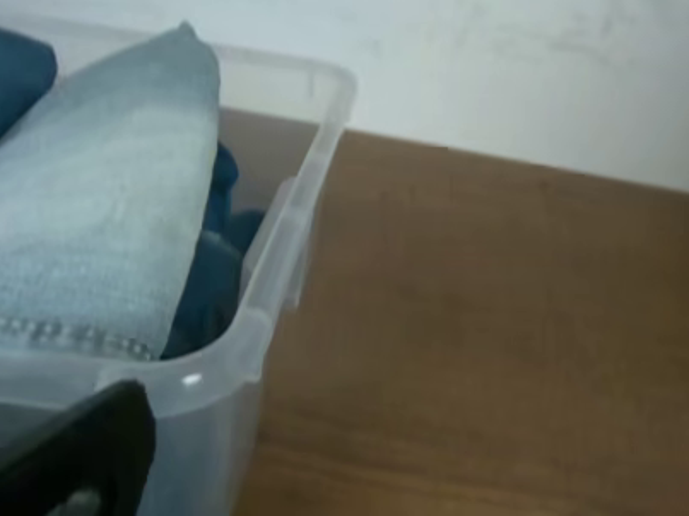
[INFO] the light jeans located at column 81, row 192 approach depth from the jaw tips (centimeters): 13.6
[INFO] lateral gap from the gripper to the light jeans located at column 81, row 192 (centimeters): left by 13.9
